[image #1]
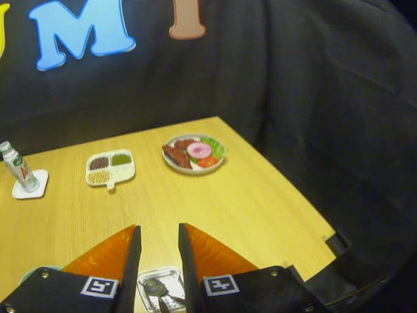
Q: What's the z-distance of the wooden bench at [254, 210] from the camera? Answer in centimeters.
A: roughly 49.8 centimetres
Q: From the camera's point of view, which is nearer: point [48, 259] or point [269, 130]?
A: point [48, 259]
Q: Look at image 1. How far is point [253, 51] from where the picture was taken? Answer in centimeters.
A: roughly 64.9 centimetres
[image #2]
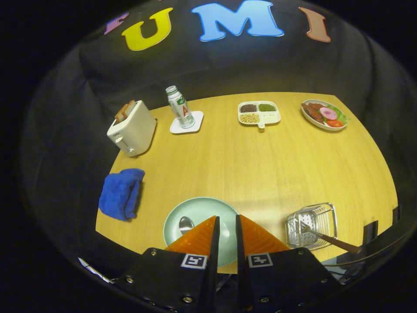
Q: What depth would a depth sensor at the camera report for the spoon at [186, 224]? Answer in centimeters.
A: roughly 30.8 centimetres
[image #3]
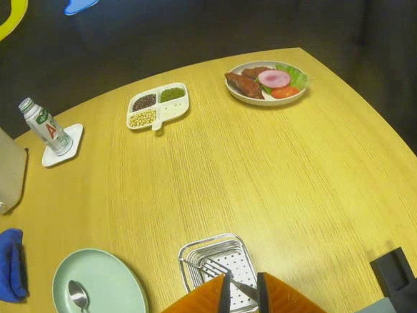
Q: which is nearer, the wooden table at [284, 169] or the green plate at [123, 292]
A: the green plate
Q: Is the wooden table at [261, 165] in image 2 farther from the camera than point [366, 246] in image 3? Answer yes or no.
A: yes
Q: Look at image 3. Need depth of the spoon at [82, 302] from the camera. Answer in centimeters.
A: roughly 27.8 centimetres
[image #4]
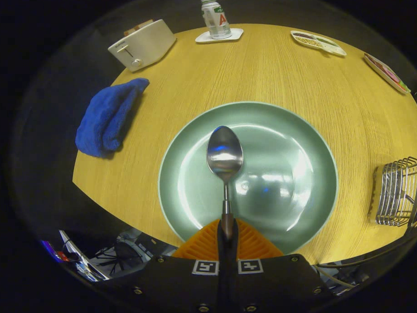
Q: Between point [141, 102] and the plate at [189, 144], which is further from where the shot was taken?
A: point [141, 102]
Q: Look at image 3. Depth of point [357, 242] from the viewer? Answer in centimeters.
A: roughly 27.8 centimetres
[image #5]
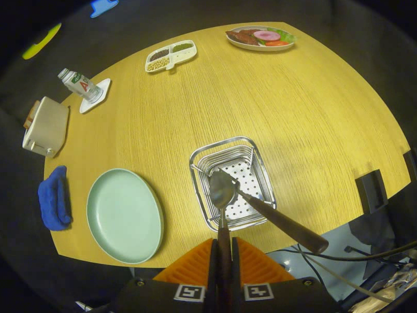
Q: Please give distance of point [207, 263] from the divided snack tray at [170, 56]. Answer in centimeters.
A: roughly 55.3 centimetres
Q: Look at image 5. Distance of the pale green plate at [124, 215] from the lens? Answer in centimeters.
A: roughly 29.2 centimetres
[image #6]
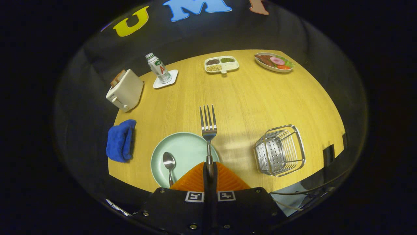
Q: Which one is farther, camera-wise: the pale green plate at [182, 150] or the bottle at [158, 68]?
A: the bottle
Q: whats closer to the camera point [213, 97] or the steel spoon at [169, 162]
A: the steel spoon at [169, 162]
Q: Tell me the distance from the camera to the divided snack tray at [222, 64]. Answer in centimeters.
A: roughly 44.1 centimetres
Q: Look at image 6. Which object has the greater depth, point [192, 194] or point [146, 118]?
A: point [146, 118]
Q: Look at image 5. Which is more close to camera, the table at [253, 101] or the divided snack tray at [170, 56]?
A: the table
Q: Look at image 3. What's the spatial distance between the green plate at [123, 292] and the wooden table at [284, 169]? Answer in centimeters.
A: roughly 37.5 centimetres
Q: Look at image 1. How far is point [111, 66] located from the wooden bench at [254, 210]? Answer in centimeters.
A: roughly 64.9 centimetres
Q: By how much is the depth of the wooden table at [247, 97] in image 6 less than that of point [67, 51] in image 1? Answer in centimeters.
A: 6.0 centimetres
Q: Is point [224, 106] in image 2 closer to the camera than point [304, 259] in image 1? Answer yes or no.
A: no
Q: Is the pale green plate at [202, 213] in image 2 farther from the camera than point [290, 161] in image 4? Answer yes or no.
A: yes
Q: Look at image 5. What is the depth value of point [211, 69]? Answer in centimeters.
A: roughly 36.1 centimetres
